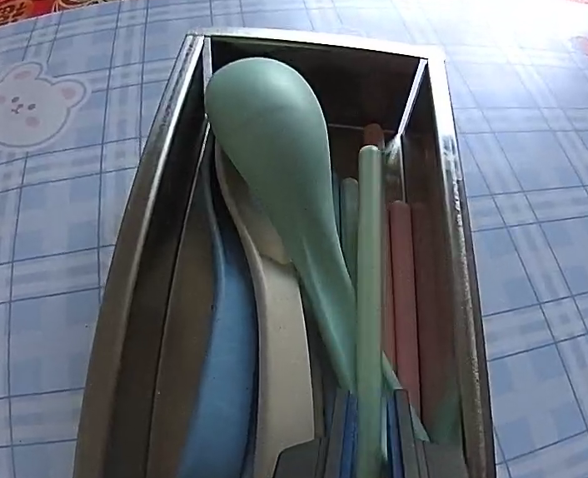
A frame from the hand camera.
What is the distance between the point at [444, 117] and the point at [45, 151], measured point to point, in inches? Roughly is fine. Around 6 in
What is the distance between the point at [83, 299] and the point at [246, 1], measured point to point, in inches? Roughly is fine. Around 7 in
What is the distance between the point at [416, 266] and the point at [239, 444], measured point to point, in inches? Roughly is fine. Around 3 in
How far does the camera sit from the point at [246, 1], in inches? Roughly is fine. Around 10 in
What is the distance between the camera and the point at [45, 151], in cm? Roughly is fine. Around 20 cm
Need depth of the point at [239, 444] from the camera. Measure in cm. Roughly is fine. Around 12 cm
